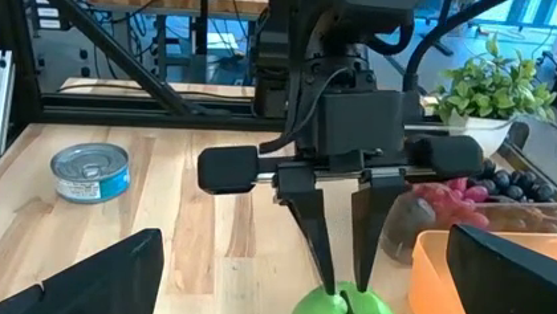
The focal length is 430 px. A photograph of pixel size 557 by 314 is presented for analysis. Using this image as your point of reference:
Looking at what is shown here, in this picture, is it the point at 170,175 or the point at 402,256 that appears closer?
the point at 402,256

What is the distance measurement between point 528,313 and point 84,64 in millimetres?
3231

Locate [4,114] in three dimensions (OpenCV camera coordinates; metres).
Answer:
(-0.358, -0.055, 0.560)

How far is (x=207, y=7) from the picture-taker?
1.537m

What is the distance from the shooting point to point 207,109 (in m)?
0.681

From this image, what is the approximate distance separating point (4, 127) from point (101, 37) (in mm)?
173

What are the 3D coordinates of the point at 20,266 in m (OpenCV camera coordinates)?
(-0.238, 0.102, 0.389)

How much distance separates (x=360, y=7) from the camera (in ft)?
0.732

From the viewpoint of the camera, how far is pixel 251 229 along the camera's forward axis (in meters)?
0.471

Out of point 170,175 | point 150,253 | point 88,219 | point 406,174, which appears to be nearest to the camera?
point 150,253

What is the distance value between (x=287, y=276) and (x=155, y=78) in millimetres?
368

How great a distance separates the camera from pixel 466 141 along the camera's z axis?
28.4 centimetres

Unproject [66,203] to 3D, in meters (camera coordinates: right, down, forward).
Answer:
(-0.237, 0.052, 0.478)

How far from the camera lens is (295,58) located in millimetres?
288

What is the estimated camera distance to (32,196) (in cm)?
48.1

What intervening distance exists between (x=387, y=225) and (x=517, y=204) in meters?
0.127

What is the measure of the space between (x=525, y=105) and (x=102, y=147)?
0.561 m

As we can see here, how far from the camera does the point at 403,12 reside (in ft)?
0.745

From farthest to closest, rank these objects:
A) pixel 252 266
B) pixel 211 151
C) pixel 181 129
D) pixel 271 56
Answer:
pixel 181 129
pixel 271 56
pixel 252 266
pixel 211 151

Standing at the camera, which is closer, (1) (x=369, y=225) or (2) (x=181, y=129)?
(1) (x=369, y=225)

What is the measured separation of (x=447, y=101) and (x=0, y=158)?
614 millimetres

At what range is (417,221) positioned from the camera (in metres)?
0.438

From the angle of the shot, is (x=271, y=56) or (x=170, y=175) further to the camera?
(x=271, y=56)
